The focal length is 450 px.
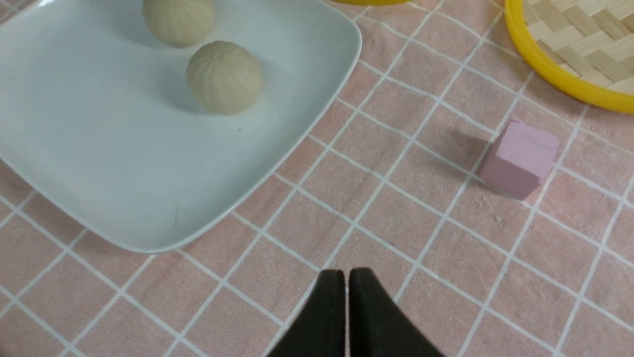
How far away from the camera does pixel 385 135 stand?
1.107ft

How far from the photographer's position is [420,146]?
1.094 ft

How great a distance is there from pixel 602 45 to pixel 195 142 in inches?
13.02

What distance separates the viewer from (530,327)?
27.8cm

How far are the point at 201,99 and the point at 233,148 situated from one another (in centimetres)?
4.0

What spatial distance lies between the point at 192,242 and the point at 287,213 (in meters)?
0.065

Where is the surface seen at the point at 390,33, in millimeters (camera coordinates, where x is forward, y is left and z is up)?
(380, -53, 129)

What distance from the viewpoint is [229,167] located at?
32.0cm

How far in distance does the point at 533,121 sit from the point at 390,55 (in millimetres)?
123

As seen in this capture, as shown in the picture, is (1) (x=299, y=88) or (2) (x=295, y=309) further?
(1) (x=299, y=88)

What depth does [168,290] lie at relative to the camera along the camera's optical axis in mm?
284

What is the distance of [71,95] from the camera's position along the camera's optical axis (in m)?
0.342

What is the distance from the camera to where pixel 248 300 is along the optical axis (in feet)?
0.926

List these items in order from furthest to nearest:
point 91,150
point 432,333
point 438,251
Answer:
point 91,150 → point 438,251 → point 432,333

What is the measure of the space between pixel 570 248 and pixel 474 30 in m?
0.195

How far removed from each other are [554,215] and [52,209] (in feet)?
1.125

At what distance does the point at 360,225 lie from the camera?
30.6 cm

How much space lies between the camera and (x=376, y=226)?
306mm

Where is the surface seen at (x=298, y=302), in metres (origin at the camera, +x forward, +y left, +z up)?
(0.282, 0.017, -0.073)

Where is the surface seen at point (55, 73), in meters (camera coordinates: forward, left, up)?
(0.350, 0.210, 0.088)

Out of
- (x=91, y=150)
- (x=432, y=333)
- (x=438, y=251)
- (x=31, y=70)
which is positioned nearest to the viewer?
(x=432, y=333)

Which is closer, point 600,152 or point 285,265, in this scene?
point 285,265

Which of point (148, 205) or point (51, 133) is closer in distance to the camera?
point (148, 205)
